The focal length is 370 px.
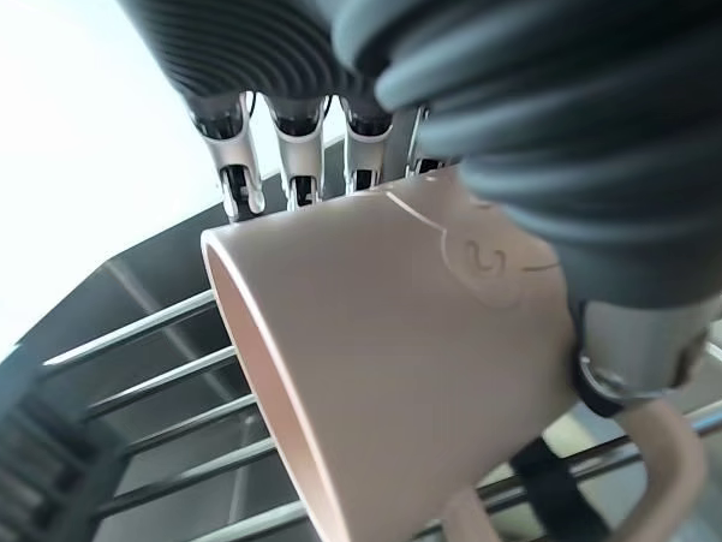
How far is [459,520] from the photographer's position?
0.08 m

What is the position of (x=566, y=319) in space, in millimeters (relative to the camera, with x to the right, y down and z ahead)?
(53, 12, 96)

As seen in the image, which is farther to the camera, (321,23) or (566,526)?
(566,526)

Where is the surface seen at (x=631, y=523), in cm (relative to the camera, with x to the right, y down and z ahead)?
(6.0, 5.6, 8.1)

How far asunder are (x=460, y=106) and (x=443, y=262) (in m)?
0.04

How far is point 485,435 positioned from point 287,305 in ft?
0.18

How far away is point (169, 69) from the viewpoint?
8.3 centimetres

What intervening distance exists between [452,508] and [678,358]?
55 mm

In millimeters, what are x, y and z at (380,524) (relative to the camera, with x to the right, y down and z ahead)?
(4, 51, 74)

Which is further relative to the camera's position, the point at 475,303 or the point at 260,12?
the point at 475,303

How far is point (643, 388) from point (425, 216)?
6.0 cm

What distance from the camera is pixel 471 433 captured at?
8.2 centimetres

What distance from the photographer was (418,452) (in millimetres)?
77

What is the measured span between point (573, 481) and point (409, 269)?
80mm

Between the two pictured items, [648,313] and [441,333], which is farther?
[441,333]

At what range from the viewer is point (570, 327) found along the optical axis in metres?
0.10

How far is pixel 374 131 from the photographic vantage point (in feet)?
0.43

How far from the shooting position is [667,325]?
0.06 m

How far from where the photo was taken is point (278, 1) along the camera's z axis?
6.4 cm

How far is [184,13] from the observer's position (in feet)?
0.22

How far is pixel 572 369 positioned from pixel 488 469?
3.3 centimetres
